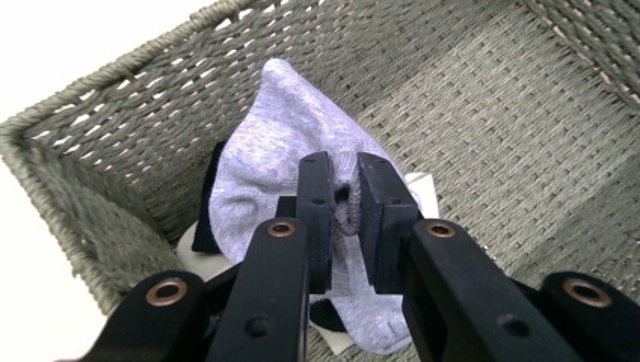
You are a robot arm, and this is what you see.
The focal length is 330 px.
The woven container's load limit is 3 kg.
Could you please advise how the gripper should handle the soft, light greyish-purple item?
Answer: Please grip it firmly enough that it doesn't slip, and lift it slowly so it doesn't snag or drag other items along.
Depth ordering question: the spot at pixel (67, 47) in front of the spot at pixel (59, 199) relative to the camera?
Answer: nope
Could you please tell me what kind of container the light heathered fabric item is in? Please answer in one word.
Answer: Basket
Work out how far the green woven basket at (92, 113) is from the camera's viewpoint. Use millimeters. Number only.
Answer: 152
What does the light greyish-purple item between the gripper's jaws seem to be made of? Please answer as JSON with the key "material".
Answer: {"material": "fabric"}
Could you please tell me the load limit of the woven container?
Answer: It is 3 kg.
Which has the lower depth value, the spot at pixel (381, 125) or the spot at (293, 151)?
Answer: spot at (293, 151)
